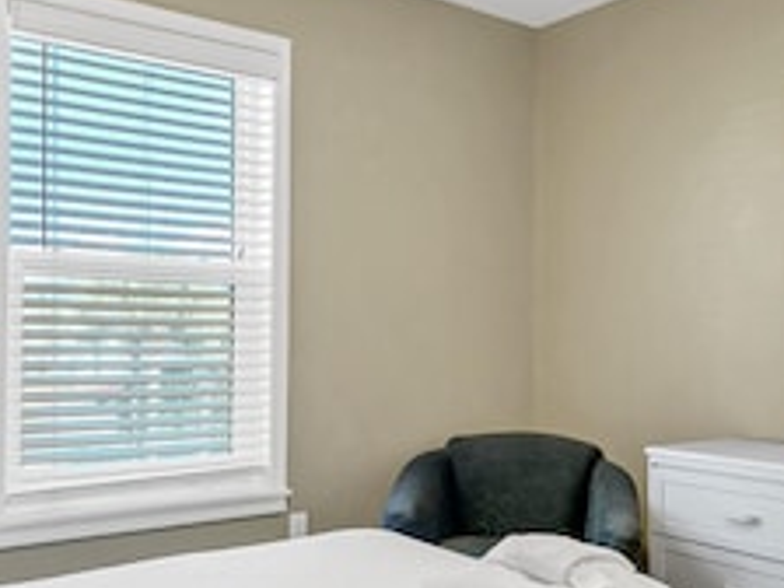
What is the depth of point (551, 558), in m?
1.52
